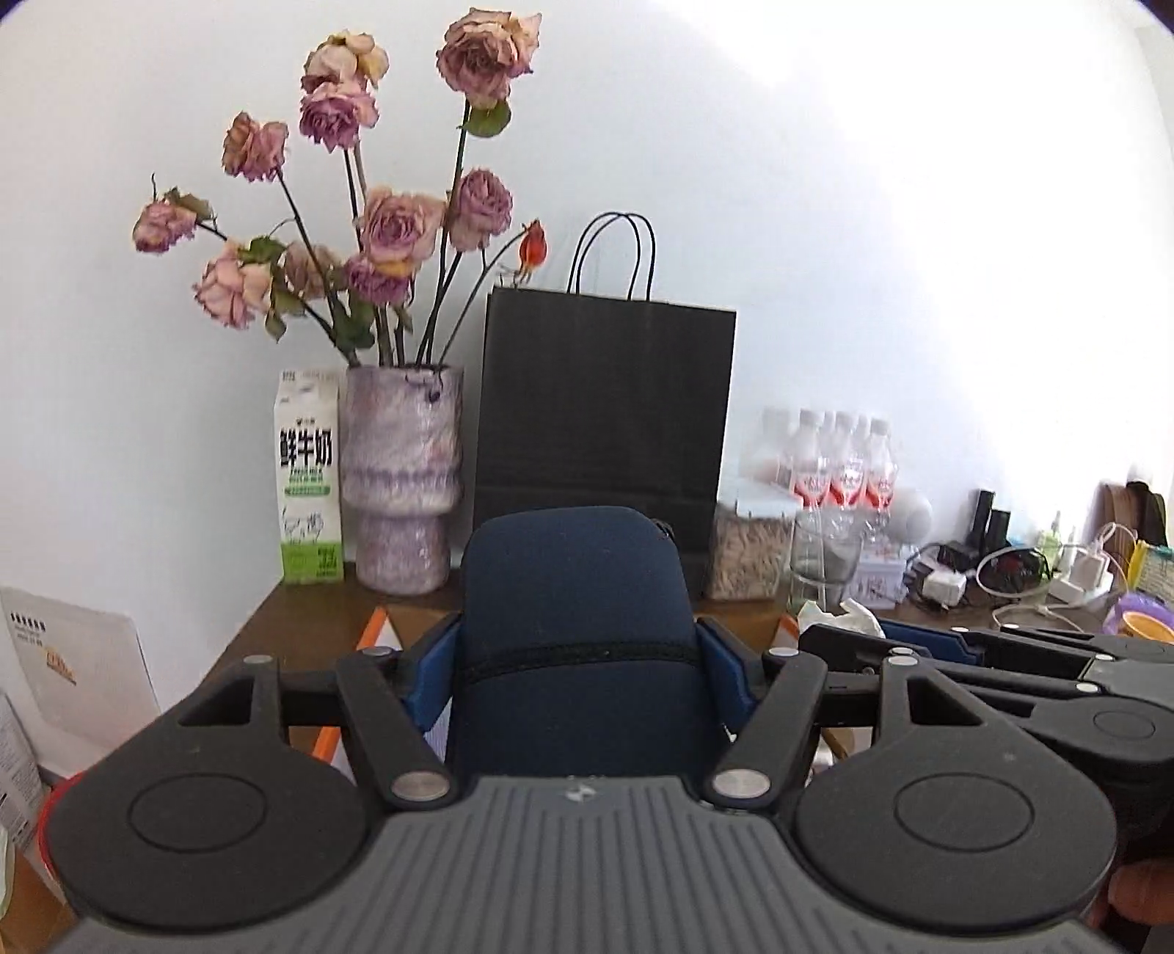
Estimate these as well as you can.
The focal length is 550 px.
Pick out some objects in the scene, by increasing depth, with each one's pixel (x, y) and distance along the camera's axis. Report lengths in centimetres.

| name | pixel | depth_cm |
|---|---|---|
| dried pink rose | [480, 55] | 28.0 |
| dried pink rose | [333, 114] | 30.6 |
| dried pink rose | [345, 56] | 31.8 |
| dried pink rose | [253, 150] | 34.7 |
| dried pink rose | [161, 223] | 34.8 |
| dried pink rose | [232, 293] | 36.2 |
| dried pink rose | [399, 232] | 38.2 |
| dried pink rose | [364, 279] | 39.6 |
| dried pink rose | [483, 206] | 41.0 |
| dried pink rose | [302, 277] | 47.1 |
| purple ceramic vase | [400, 460] | 51.6 |
| milk carton | [306, 406] | 51.9 |
| black paper bag | [587, 400] | 54.7 |
| clear drinking glass | [827, 544] | 60.8 |
| white power adapter | [946, 588] | 61.8 |
| clear plastic bottle | [810, 479] | 65.6 |
| clear plastic bottle | [847, 461] | 67.3 |
| clear plastic bottle | [881, 468] | 68.1 |
| clear plastic bottle | [767, 459] | 69.7 |

